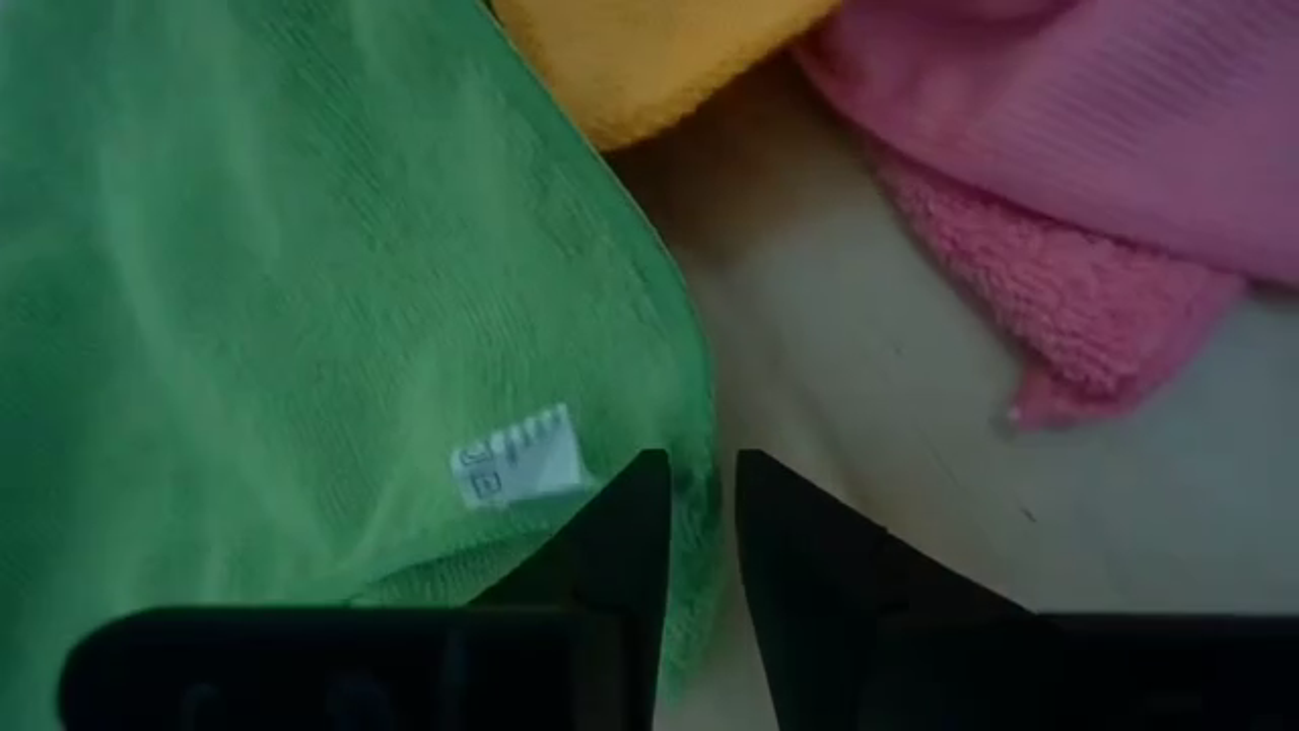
the depth at the white tag seen at [514, 457]? Roughly is fine.

119mm

How wide must the gripper open to fit around the white tag seen at [514, 457]? Roughly is fine.

14mm

